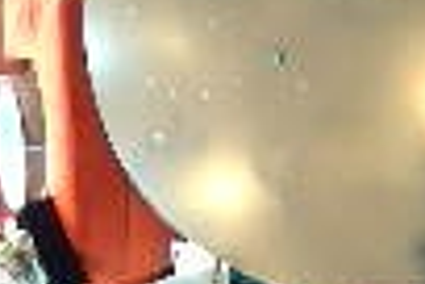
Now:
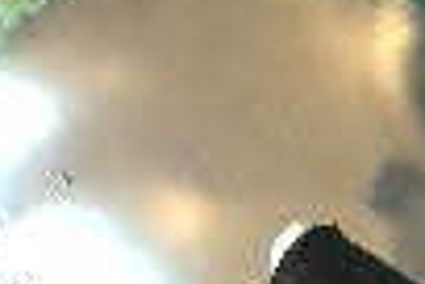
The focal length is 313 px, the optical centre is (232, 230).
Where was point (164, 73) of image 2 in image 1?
[414, 21]
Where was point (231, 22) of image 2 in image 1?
out of view
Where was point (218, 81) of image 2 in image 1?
out of view
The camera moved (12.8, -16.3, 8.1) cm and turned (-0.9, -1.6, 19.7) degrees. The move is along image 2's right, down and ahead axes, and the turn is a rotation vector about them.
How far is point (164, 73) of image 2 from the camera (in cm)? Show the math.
Match in image 1: (414, 21)
Lens distortion: too large to triangulate
Depth ≈ 13.5 cm
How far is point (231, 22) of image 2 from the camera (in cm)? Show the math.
Match in image 1: out of view, so can't triangulate
Depth ≈ 10.9 cm
